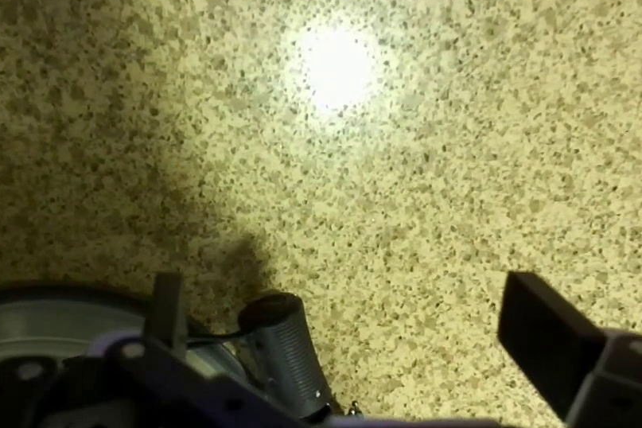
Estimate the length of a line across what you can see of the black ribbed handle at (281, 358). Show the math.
Real size ≈ 3.0 cm
Opposite edges: (257, 366), (314, 348)
Size in the image = sqrt((314 - 257)^2 + (366 - 348)^2) = 60 px
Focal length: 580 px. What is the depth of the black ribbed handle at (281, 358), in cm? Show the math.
Depth = focal length * real size / size in the image = 580 * 3.0 / 60 = 29.0 cm
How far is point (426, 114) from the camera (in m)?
0.314
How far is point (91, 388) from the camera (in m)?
0.112
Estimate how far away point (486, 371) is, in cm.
34.8
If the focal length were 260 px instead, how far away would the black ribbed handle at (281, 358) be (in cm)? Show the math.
Depth = focal length * real size / size in the image = 260 * 3.0 / 60 = 13.0 cm
